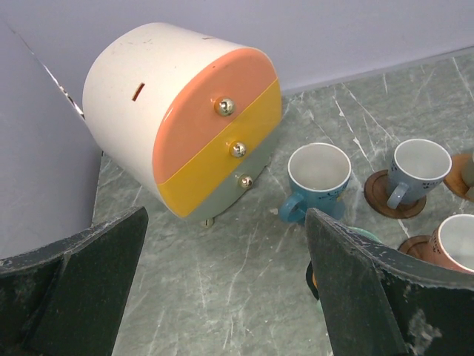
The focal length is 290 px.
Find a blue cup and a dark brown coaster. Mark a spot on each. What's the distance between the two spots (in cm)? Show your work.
Blue cup: pixel (318, 166), depth ≈ 43.0 cm
Dark brown coaster: pixel (453, 181), depth ≈ 45.1 cm
Gap in the image plane ≈ 22.1 cm
Depth gap = 45.1 - 43.0 = 2.1 cm
Total distance = sqrt(gap in the image plane^2 + depth gap^2) = sqrt(22.1^2 + 2.1^2) = 22.2 cm
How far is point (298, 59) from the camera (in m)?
0.601
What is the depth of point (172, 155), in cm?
31.4
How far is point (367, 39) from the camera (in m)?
0.588
